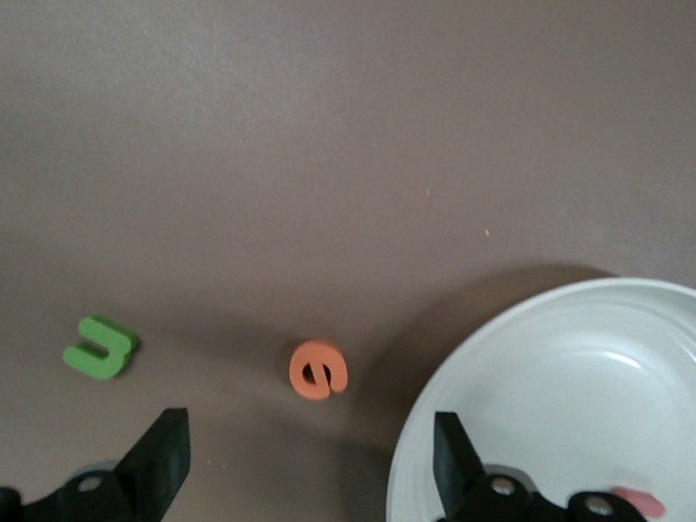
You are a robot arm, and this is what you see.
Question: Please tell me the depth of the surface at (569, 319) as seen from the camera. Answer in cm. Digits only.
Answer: 20.9

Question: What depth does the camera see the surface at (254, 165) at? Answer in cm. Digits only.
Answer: 20.2

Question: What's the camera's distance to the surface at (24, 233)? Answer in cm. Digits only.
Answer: 19.8

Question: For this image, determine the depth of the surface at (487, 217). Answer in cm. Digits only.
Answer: 21.3

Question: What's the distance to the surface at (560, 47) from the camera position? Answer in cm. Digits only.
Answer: 20.5

